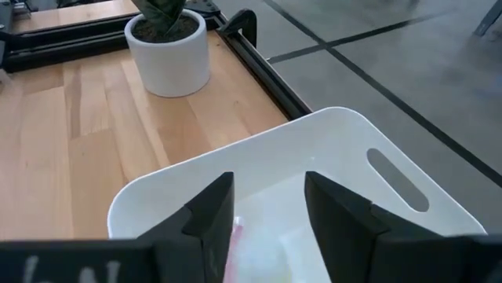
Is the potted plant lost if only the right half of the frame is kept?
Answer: Yes
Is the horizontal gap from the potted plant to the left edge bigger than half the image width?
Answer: No
